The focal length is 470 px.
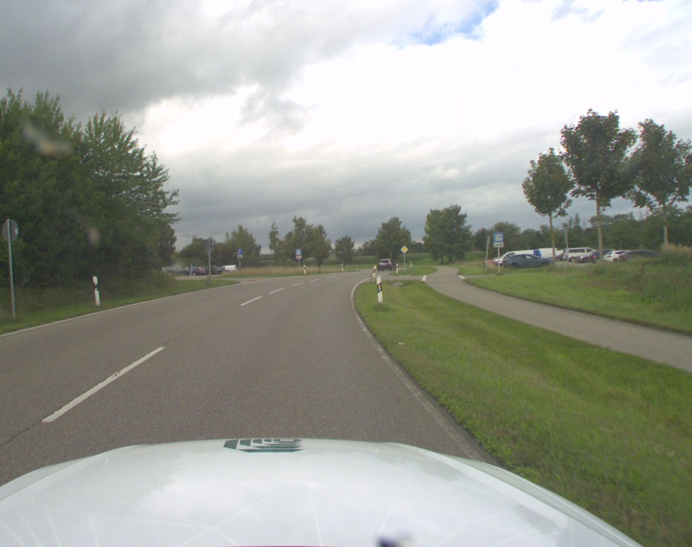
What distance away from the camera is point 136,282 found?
79.8ft

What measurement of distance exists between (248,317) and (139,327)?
310 cm

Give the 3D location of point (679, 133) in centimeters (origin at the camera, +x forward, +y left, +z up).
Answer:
(2789, -1652, 713)

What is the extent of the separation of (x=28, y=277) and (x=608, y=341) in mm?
17425

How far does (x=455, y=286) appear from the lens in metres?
27.4

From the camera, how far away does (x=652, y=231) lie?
160 ft

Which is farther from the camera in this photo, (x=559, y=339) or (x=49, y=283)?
(x=49, y=283)

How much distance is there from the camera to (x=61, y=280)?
17480 mm

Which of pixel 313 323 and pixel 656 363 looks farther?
pixel 313 323

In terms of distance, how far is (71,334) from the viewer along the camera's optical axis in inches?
358

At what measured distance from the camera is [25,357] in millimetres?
6735

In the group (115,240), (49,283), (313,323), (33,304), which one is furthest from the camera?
(115,240)

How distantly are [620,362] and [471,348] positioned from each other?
2.05 metres

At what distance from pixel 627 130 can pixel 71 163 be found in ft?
76.3

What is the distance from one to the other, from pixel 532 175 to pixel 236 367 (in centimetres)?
2754

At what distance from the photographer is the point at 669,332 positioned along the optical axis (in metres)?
11.2

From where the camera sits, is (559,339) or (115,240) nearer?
(559,339)

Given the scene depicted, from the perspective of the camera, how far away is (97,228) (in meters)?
18.9

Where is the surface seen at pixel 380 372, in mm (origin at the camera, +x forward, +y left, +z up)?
(6655, -380, -1312)

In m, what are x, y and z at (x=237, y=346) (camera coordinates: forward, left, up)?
(8.28, 2.01, -1.29)

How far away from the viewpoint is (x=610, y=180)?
2195 cm

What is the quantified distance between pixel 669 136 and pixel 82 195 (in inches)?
1136

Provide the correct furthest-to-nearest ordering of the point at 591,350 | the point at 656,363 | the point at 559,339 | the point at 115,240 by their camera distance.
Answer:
the point at 115,240, the point at 559,339, the point at 591,350, the point at 656,363
